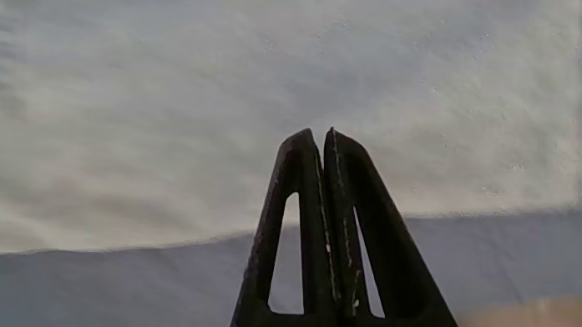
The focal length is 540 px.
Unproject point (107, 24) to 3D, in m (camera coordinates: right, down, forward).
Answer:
(-0.087, -0.066, 0.249)

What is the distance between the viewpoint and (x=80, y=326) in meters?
0.358

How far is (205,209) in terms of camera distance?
0.282 meters

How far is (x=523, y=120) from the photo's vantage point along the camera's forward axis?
23.7 cm

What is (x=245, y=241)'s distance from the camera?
298 millimetres

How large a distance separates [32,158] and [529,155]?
254 mm

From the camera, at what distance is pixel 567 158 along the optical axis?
0.791 feet

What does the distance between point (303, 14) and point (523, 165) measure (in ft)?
0.395

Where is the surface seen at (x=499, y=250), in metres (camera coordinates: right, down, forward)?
(0.102, 0.043, 0.267)

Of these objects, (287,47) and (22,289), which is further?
(22,289)

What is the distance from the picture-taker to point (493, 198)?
10.02 inches

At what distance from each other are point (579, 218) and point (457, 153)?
0.218ft

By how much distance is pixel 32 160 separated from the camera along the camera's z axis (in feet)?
0.951

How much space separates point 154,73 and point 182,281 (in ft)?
0.435

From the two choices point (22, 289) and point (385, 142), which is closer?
point (385, 142)

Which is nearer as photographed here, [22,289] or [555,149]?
[555,149]

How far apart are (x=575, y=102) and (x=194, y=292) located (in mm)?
228

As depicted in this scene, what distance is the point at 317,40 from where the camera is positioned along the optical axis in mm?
238

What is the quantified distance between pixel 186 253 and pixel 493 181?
17.1 cm

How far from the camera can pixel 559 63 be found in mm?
225

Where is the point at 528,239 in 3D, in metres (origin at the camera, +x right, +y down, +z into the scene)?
(0.114, 0.037, 0.262)
